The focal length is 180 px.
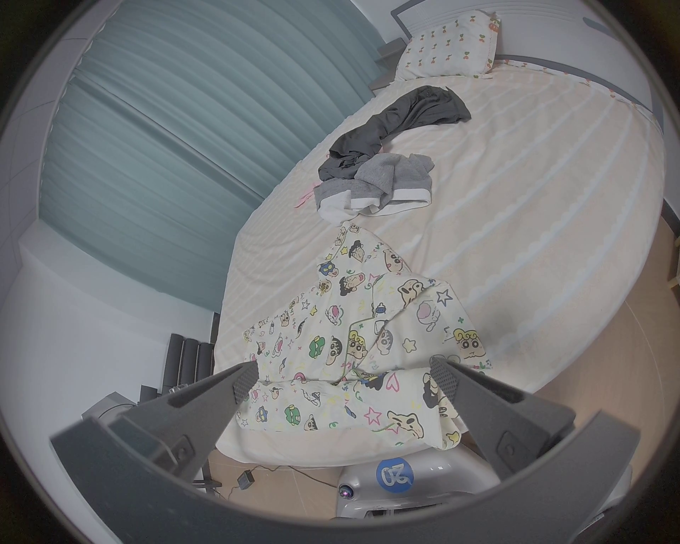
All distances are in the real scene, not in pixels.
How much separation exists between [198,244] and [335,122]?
5.529 feet

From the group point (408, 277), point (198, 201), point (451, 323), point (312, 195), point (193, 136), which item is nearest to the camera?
point (451, 323)

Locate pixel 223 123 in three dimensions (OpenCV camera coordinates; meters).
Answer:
(-0.843, -1.074, 0.954)

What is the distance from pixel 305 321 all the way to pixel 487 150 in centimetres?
57.0

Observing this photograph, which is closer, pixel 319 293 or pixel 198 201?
pixel 319 293

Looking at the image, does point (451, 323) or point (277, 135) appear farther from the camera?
point (277, 135)

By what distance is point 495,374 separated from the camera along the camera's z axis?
0.167m

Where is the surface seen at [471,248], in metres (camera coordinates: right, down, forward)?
(0.209, -0.038, 0.252)

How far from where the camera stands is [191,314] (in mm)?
1876

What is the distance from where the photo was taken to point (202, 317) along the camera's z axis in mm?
2009

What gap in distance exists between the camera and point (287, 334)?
446 mm

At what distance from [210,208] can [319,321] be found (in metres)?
1.606

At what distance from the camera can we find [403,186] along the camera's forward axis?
359 mm

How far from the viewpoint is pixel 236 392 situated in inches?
2.62

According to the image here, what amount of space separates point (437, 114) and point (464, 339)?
581 millimetres

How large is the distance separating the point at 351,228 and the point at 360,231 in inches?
1.28

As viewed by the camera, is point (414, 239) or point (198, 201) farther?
point (198, 201)

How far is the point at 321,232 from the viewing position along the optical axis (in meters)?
0.546

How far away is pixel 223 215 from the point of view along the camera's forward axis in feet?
4.739

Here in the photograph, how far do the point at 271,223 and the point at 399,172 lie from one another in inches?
28.59

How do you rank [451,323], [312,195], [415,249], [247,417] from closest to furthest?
[451,323] → [415,249] → [247,417] → [312,195]

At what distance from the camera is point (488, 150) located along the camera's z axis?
280mm

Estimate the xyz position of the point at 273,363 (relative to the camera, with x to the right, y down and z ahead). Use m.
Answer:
(-0.172, 0.237, 0.432)
